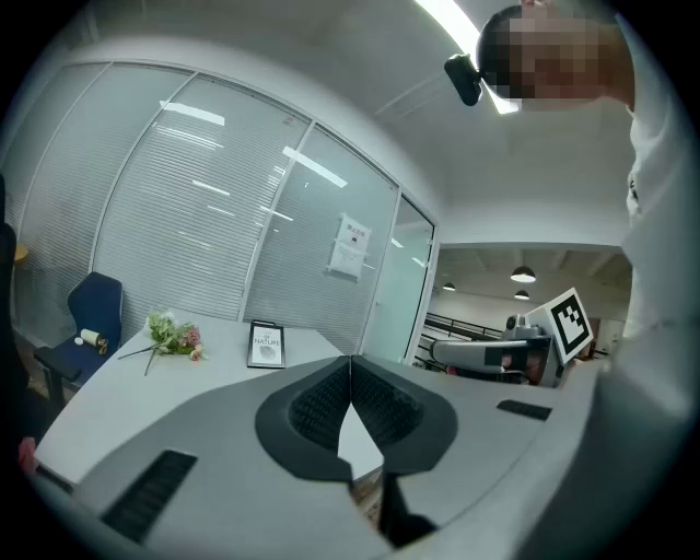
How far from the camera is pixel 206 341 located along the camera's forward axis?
1.828ft

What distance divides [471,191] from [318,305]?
2.781 metres

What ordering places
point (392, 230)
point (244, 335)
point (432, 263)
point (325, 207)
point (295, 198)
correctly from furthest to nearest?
point (432, 263), point (392, 230), point (325, 207), point (295, 198), point (244, 335)

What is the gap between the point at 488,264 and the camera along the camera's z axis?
11.542 feet

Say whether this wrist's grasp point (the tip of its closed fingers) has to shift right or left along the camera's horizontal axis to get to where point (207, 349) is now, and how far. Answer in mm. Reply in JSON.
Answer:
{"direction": "left", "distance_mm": 580}

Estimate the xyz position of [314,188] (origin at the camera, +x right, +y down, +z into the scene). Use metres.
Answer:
(-0.263, -0.679, 1.168)

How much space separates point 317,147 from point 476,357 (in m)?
1.576

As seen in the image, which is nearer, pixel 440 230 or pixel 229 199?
pixel 229 199

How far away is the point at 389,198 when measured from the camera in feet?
5.389

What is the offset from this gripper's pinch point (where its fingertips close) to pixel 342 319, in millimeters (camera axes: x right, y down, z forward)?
(-59, 330, 1316)

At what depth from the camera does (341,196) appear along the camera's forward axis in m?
1.308

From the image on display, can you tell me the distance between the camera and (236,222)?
893mm

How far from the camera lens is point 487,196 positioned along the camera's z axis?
1.851 metres

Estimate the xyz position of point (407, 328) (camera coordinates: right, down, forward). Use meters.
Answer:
(0.799, 0.709, 2.113)

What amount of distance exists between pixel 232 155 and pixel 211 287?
0.868m

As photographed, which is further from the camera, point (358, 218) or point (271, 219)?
point (358, 218)

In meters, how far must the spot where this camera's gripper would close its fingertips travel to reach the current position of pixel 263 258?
1.086

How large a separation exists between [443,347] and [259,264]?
1106 millimetres

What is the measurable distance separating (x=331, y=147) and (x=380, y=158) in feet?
1.932

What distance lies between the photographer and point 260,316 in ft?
3.371

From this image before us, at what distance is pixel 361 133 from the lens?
4.478 feet

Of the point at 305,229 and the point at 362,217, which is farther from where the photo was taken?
the point at 362,217

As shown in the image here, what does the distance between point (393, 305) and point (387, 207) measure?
111.1cm

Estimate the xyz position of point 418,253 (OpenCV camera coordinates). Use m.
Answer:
(0.949, -0.320, 2.132)

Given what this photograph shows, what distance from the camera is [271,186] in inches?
38.87

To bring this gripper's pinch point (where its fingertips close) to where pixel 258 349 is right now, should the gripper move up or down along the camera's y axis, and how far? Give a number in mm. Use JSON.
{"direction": "down", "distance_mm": 246}

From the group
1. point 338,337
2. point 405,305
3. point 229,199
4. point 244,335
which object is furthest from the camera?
point 405,305
